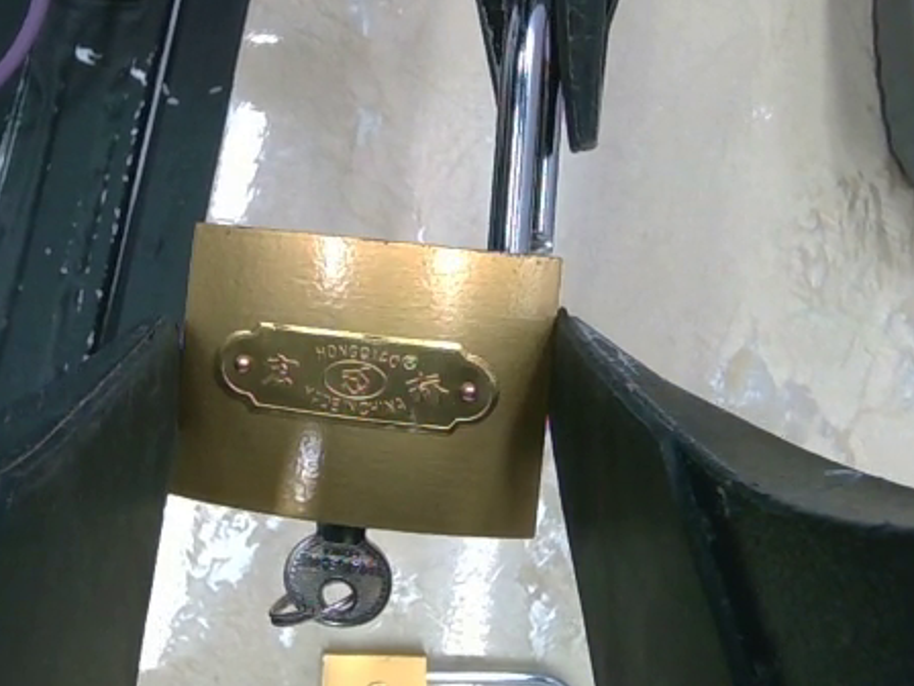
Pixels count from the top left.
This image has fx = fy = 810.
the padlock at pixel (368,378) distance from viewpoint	5.5 inches
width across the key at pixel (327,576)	0.8 inches
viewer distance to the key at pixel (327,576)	5.7 inches
